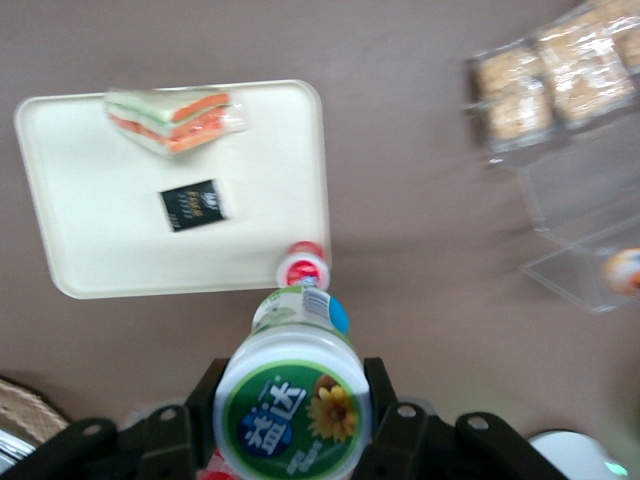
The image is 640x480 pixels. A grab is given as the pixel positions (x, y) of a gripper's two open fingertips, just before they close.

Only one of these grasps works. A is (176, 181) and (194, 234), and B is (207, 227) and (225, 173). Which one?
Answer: A

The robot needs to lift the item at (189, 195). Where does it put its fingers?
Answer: [[192, 175], [205, 233]]

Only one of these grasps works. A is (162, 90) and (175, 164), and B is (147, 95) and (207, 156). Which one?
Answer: A

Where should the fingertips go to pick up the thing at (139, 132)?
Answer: [[161, 85], [164, 167]]

